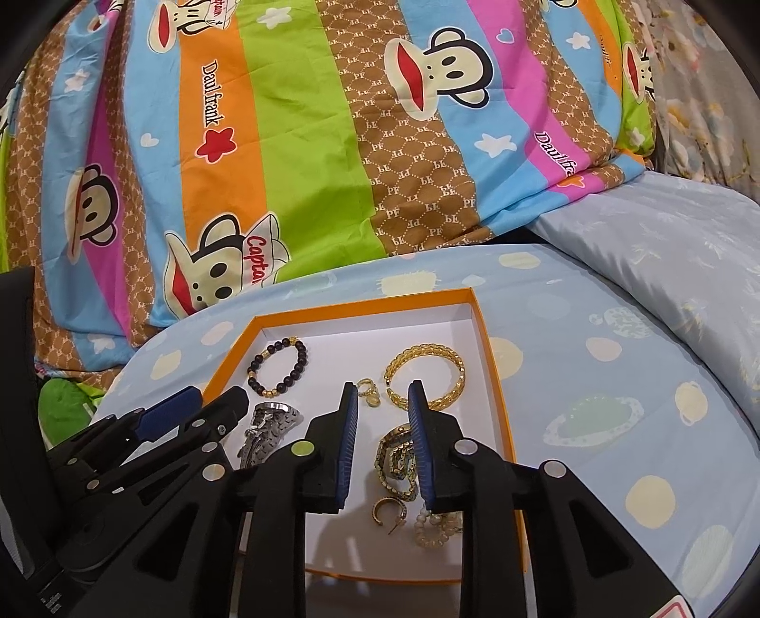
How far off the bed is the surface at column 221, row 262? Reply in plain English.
Relative to the bed, the height of the surface at column 221, row 262 is 5.6cm.
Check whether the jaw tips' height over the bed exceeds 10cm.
Nope
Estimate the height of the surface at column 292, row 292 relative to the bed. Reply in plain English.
Measured up from the bed, the surface at column 292, row 292 is at 0.0cm.
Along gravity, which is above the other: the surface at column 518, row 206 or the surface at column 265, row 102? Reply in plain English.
Of the surface at column 518, row 206 and the surface at column 265, row 102, the surface at column 265, row 102 is higher.
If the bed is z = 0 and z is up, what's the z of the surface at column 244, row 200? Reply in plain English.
Relative to the bed, the height of the surface at column 244, row 200 is 12.6cm.
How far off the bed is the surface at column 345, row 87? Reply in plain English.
Relative to the bed, the height of the surface at column 345, row 87 is 26.2cm.
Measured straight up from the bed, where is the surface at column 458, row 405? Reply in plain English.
The surface at column 458, row 405 is 0.0cm above the bed.
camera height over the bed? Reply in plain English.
The lens's height over the bed is 15.3cm.
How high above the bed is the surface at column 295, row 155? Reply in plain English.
Relative to the bed, the height of the surface at column 295, row 155 is 16.4cm.
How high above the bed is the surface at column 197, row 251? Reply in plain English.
Measured up from the bed, the surface at column 197, row 251 is at 8.6cm.
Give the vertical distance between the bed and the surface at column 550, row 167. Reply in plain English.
Relative to the bed, the height of the surface at column 550, row 167 is 8.9cm.
